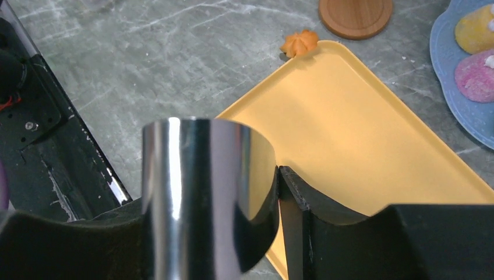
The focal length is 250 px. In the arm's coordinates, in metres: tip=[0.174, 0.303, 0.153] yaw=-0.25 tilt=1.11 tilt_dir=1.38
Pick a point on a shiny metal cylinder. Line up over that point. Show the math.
Shiny metal cylinder: at (210, 182)
Spot straight below the gripper: (241, 170)
Offset right in the image ≈ 0.001 m
Offset up in the image ≈ -0.011 m
Image right, in the arm's axes = (cos(yaw), sin(yaw)) = (cos(-0.25), sin(-0.25)) = (0.969, -0.247)
Image up, in the arm's axes = (-sin(yaw), cos(yaw)) = (0.247, 0.969)
Move = offset right * image right + offset up * image up = 0.001 * (0.969, -0.247) + (-0.011) * (0.247, 0.969) = (-0.002, -0.011) m
Target = tip + move = (0.174, 0.303) + (-0.002, -0.011) = (0.172, 0.292) m
Distance to move = sqrt((-0.002)^2 + (-0.011)^2) = 0.011 m
Lined up before moving (within 0.02 m)? 0.011 < 0.02, so yes
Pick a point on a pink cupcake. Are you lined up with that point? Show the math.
Pink cupcake: at (474, 72)
Spot straight below the gripper: (241, 170)
Offset right in the image ≈ 0.230 m
Offset up in the image ≈ 0.114 m
Image right, in the arm's axes = (cos(yaw), sin(yaw)) = (cos(-0.25), sin(-0.25)) = (0.969, -0.247)
Image up, in the arm's axes = (-sin(yaw), cos(yaw)) = (0.247, 0.969)
Move = offset right * image right + offset up * image up = 0.230 * (0.969, -0.247) + 0.114 * (0.247, 0.969) = (0.251, 0.054) m
Target = tip + move = (0.174, 0.303) + (0.251, 0.054) = (0.425, 0.357) m
Distance to move = sqrt(0.251^2 + 0.054^2) = 0.257 m
Lined up (within 0.02 m)? 0.257 >= 0.02, so no
